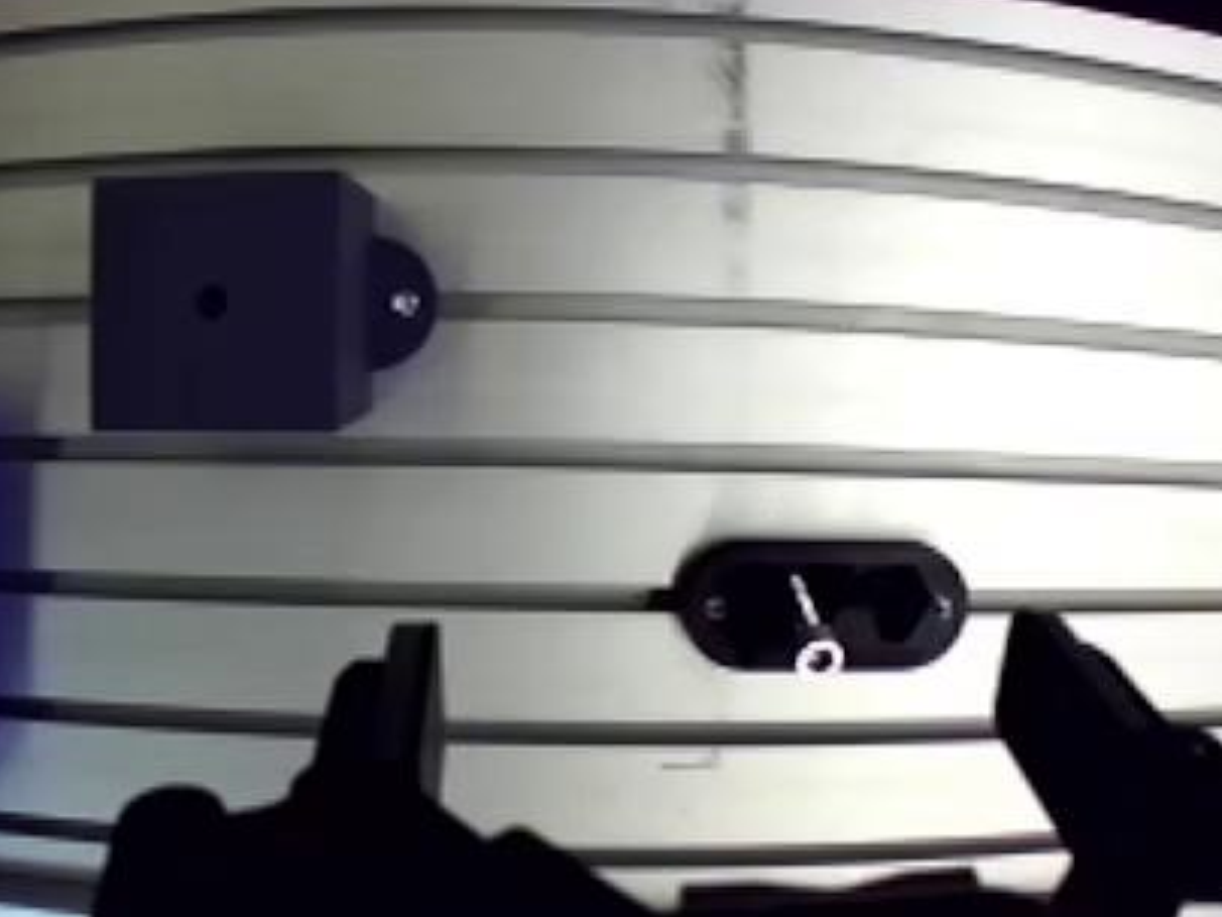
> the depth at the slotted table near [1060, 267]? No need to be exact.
Somewhere near 38 centimetres.
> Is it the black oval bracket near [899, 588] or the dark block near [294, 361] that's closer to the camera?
The dark block sits closer.
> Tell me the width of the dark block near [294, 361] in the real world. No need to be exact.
Somewhere near 7 centimetres.
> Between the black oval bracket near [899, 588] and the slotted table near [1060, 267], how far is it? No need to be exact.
About 13 centimetres, straight-line.
